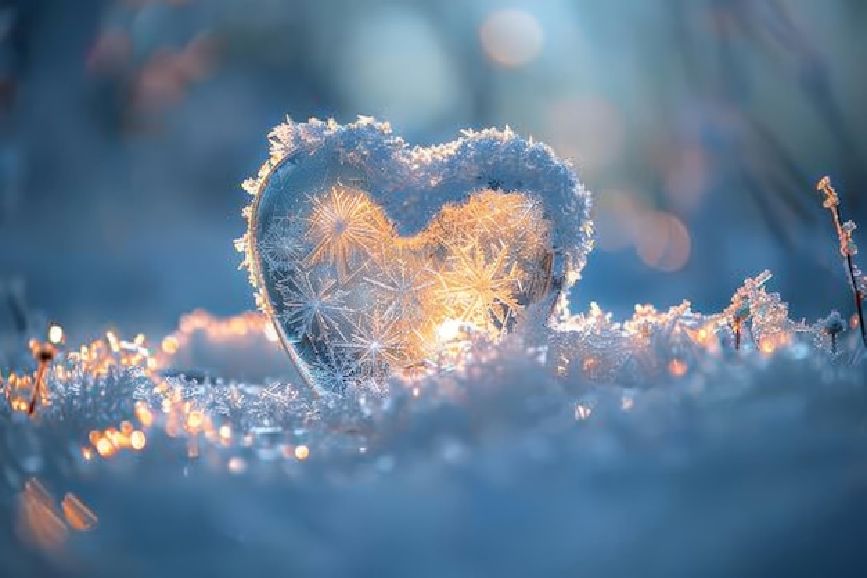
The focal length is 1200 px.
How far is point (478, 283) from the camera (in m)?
0.216
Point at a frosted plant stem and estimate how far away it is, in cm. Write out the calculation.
Location: (845, 247)
Opposite edges: (826, 176), (866, 345)
Size in pixels = √((866 − 826)² + (345 − 176)²) = 174 px
True size ≈ 3.0 cm
Distance from the camera = focal length × true size / size in pixels = 1200 × 3.0 / 174 = 20.7 cm
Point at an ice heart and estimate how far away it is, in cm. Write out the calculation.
Location: (405, 243)
Opposite edges: (247, 268), (587, 218)
Size in pixels = √((587 − 247)² + (268 − 218)²) = 344 px
True size ≈ 6.3 cm
Distance from the camera = focal length × true size / size in pixels = 1200 × 6.3 / 344 = 22.0 cm
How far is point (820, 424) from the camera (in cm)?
15.9
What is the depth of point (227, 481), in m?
0.165
